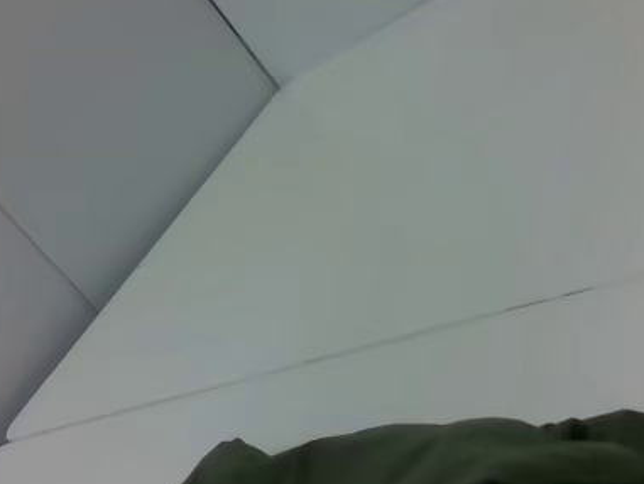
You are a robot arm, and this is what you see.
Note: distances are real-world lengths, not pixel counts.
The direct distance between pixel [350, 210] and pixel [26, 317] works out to 38 cm.
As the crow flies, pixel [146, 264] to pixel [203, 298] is 22 cm.
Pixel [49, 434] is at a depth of 81 cm.
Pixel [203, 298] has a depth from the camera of 83 cm.
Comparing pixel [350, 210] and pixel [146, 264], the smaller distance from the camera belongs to pixel [350, 210].
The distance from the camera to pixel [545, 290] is 49 cm.
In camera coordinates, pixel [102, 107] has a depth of 108 cm.
